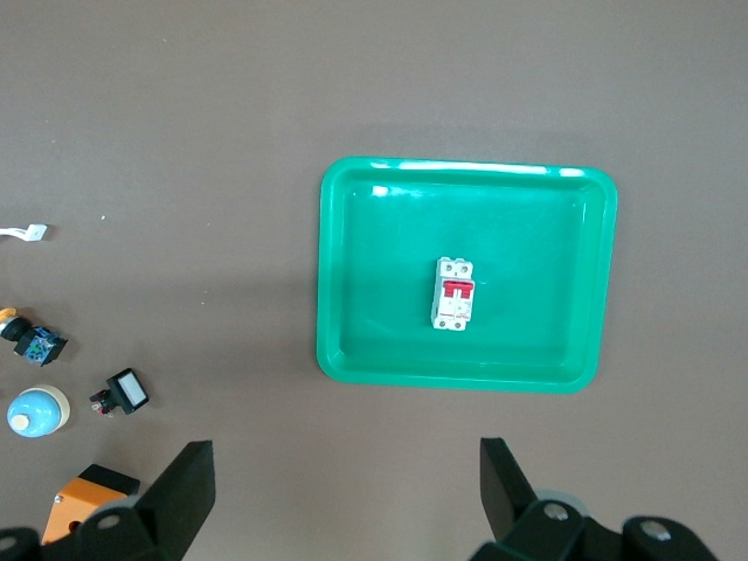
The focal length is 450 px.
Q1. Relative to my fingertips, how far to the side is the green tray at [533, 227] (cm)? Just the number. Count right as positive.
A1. +19.9

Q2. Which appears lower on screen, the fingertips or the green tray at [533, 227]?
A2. the fingertips

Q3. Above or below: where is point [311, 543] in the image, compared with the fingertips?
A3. below

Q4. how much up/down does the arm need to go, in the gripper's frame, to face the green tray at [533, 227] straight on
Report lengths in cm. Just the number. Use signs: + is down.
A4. -8.1

